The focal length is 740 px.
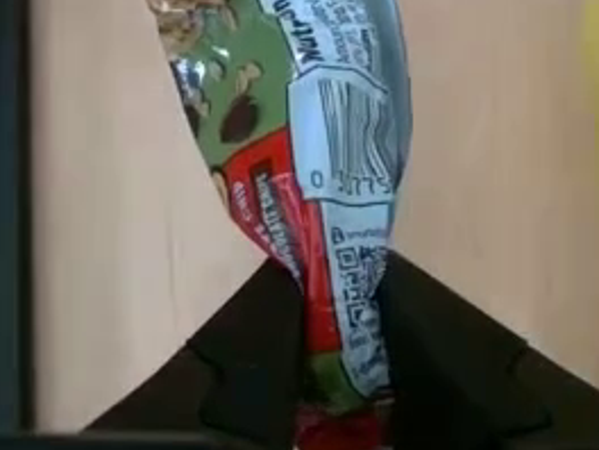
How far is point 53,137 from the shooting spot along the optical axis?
0.240 metres

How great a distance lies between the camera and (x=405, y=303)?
3.45 inches

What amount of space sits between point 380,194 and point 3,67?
7.36 inches

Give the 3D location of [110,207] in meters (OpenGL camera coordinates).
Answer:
(-0.062, 0.006, -0.234)

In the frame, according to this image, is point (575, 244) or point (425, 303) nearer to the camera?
point (425, 303)

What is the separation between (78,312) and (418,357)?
0.171m

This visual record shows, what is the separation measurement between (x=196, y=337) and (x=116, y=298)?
0.157m

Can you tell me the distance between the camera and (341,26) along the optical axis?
0.296ft

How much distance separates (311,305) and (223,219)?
14.6 centimetres

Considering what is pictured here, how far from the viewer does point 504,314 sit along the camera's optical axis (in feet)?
0.743

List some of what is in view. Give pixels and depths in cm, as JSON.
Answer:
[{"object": "silver-green granola bar", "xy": [268, 1], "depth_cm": 9.2}]

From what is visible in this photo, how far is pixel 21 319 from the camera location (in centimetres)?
21.9

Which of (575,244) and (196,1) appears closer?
(196,1)

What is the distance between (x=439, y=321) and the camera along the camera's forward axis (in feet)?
0.275

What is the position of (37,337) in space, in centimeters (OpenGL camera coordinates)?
(-8.1, -3.5, -22.4)

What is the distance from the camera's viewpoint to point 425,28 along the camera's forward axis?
0.250 m

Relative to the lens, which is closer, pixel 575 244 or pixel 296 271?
pixel 296 271

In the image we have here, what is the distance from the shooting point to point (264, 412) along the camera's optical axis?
0.065 metres
